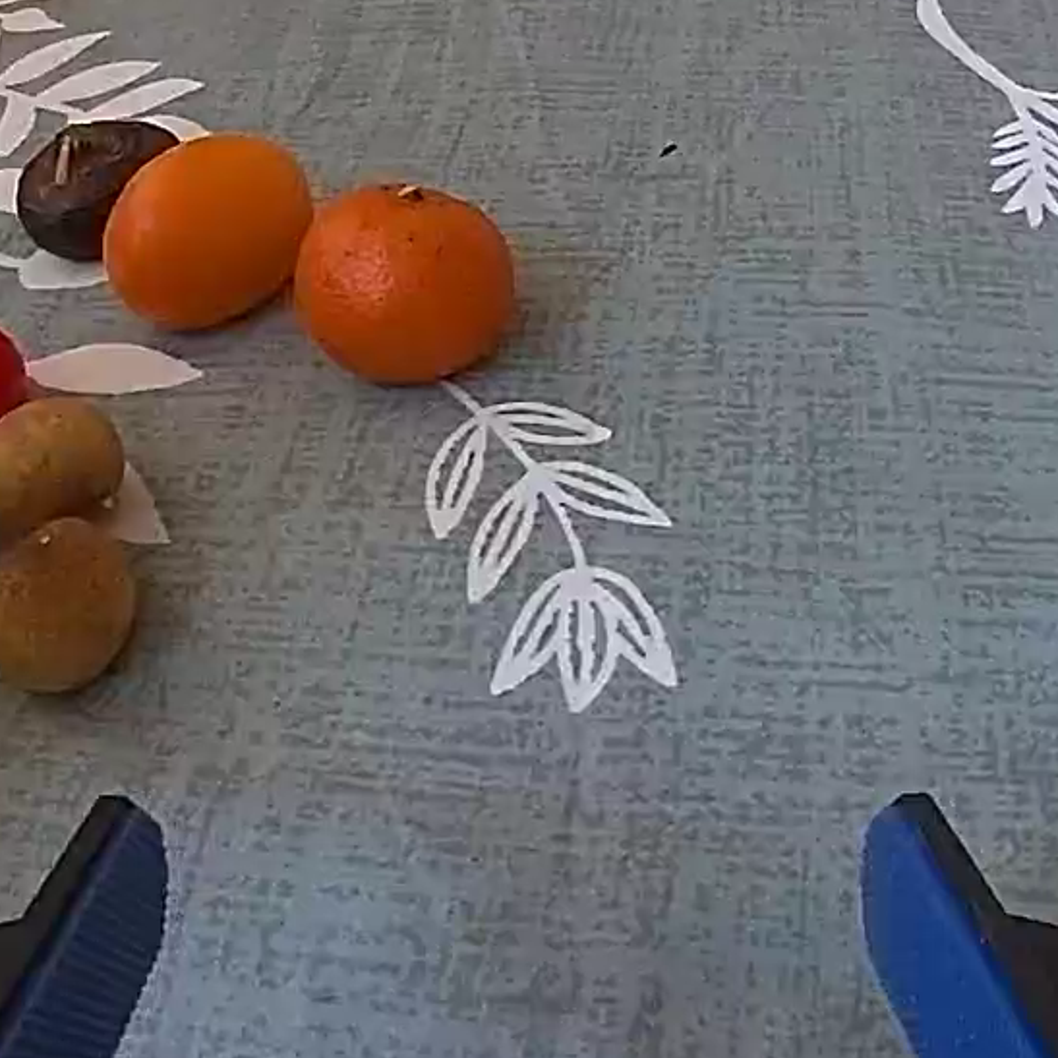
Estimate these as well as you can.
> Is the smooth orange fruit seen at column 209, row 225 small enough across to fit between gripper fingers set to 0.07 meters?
Yes
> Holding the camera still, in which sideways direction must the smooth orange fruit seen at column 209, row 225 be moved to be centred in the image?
Right
